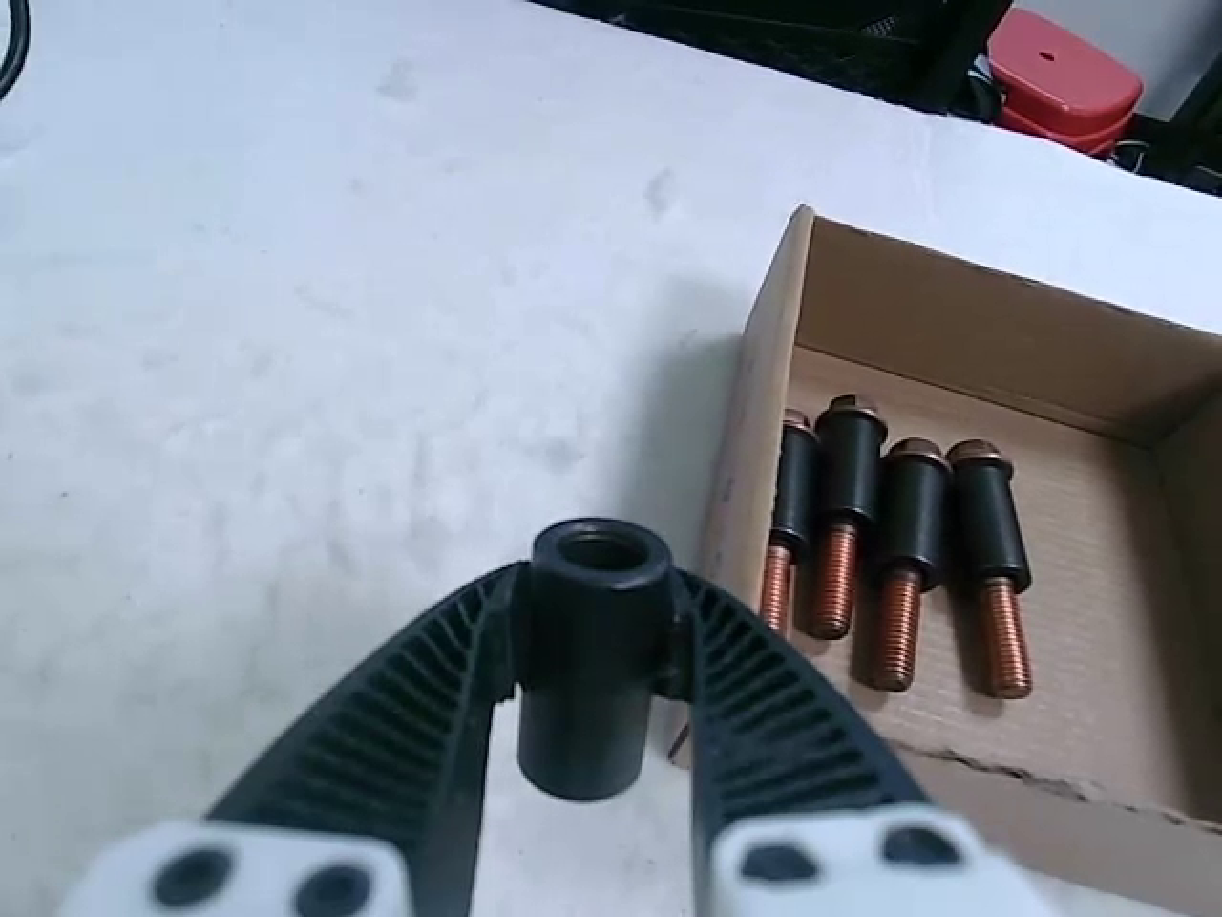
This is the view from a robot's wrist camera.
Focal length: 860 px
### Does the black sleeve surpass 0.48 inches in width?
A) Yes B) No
A

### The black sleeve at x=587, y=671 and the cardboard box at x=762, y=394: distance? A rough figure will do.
4 inches

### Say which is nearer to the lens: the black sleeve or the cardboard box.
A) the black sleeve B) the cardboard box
A

